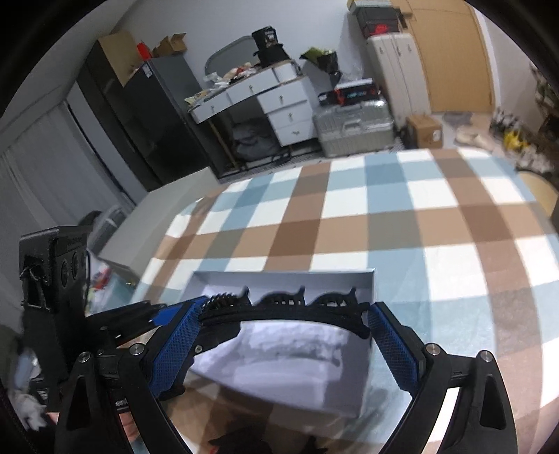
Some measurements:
In the comparison between the spot at (x=333, y=99) and the spot at (x=135, y=100), the closer to the camera is the spot at (x=333, y=99).
Looking through the camera, the spot at (x=383, y=280) is about nineteen centimetres away.
In this image, the depth of the spot at (x=387, y=253) is roughly twenty-one centimetres.
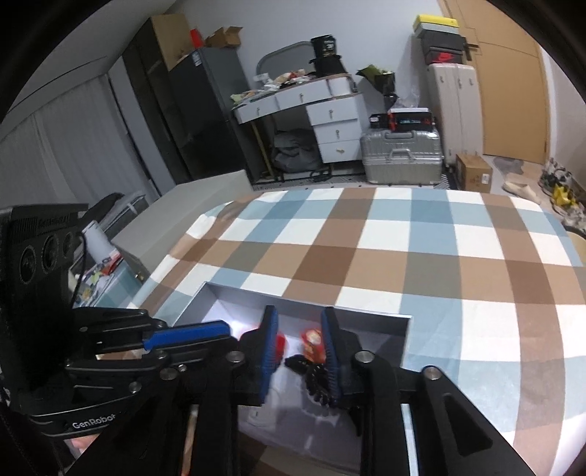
In the comparison between the spot at (x=240, y=283) and the spot at (x=172, y=111), the closer to the camera is the spot at (x=240, y=283).
Looking through the camera, the spot at (x=126, y=231) is about fifty-six centimetres away.
In this image, the depth of the spot at (x=385, y=289) is roughly twenty-one centimetres.
